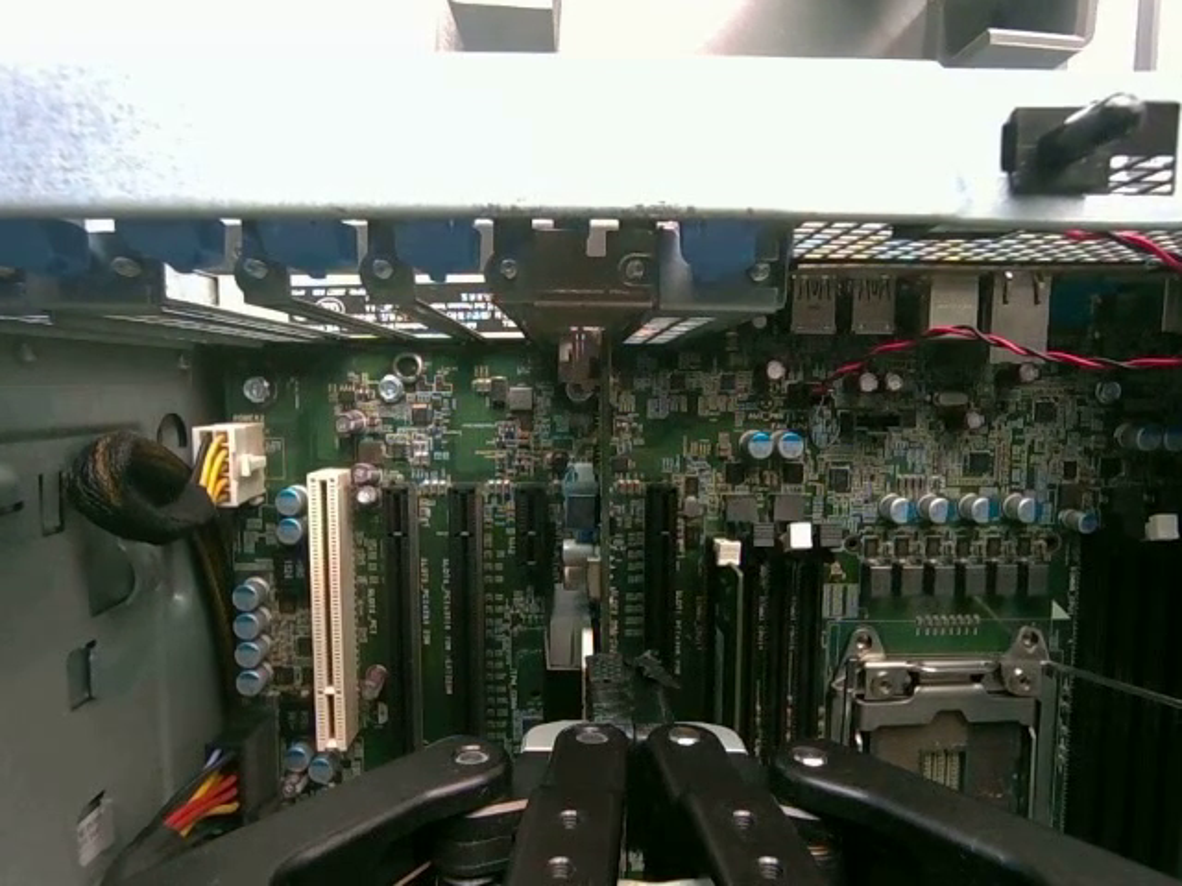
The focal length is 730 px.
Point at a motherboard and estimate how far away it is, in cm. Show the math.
Pixel: (798, 525)
Opposite edges: (235, 525), (1079, 552)
Apparent size = √((1079 - 235)² + (552 - 525)²) = 844 px
True size ≈ 27.3 cm
Depth = focal length × true size / apparent size = 730 × 27.3 / 844 = 23.6 cm
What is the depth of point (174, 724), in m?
0.208
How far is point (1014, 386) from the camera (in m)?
0.232
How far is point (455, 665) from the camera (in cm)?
23.4
